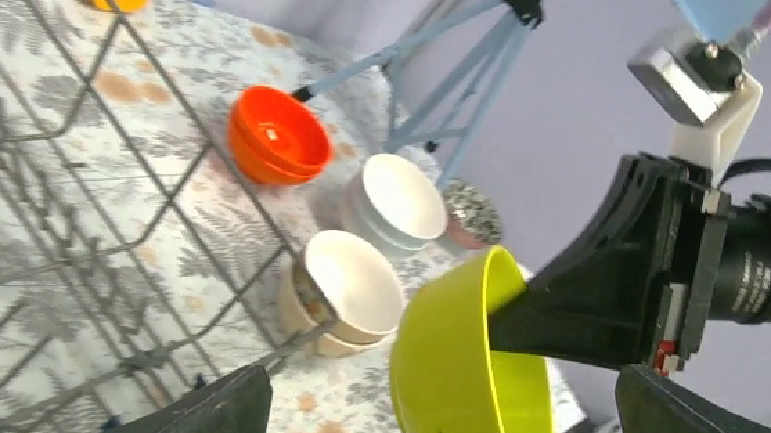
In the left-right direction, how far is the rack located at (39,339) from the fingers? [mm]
left: 292
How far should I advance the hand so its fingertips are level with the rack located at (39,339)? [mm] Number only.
161
